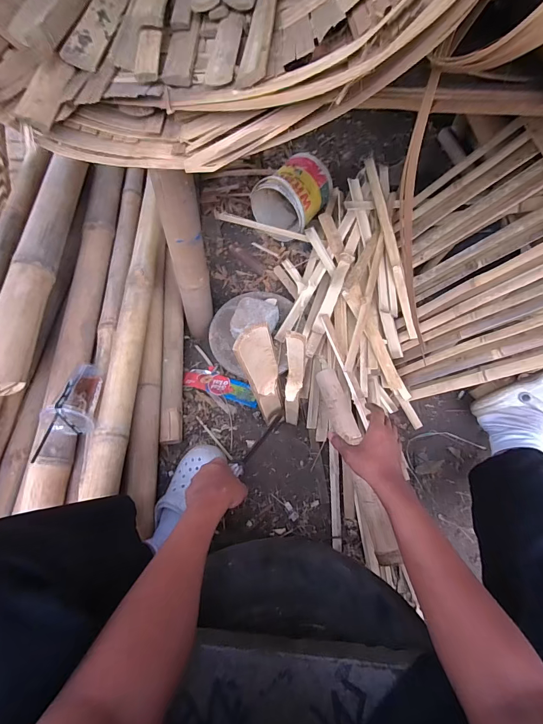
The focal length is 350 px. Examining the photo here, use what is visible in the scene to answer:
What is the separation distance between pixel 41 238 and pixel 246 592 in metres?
0.785

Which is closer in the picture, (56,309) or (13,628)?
(13,628)

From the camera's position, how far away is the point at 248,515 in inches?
30.36

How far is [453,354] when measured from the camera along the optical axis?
75.4cm

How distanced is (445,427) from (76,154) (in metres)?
0.886

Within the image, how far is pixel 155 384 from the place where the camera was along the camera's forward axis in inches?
31.95

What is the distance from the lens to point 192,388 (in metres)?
0.895

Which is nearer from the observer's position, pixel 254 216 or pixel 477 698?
pixel 477 698

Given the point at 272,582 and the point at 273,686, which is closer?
the point at 273,686

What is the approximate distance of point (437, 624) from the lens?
388 millimetres

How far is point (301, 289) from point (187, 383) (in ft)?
1.268

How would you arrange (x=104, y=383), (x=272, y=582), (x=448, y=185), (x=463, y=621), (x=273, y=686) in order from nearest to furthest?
(x=463, y=621) < (x=273, y=686) < (x=272, y=582) < (x=104, y=383) < (x=448, y=185)

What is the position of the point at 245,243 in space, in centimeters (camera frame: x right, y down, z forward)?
(-8.2, -37.3, 109.1)

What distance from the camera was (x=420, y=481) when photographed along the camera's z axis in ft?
2.625

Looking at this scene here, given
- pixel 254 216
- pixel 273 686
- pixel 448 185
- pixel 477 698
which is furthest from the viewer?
pixel 254 216

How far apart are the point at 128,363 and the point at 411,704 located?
0.697 metres

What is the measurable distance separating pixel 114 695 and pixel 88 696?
0.020 meters

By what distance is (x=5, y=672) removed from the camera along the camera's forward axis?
276 millimetres

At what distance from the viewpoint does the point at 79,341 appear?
2.476 feet

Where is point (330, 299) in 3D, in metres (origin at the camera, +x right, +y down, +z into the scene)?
(0.145, -0.153, 0.858)

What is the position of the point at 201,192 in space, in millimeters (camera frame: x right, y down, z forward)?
(-226, -548, 1122)

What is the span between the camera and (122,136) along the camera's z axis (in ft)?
1.076

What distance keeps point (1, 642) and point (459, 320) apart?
0.840 m
